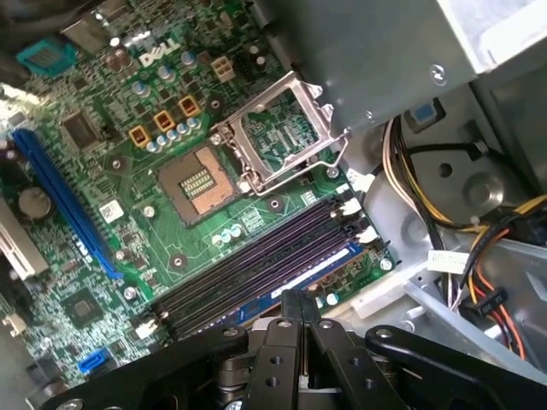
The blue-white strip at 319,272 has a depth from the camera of 7.7 in.
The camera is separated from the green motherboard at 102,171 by 8.6 in.
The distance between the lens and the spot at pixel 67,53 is 8.1 in.
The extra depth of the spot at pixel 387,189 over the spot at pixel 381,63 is 4.5 in.
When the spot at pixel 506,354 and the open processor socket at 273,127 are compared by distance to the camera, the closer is the spot at pixel 506,354.
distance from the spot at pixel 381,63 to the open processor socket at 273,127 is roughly 4.2 in
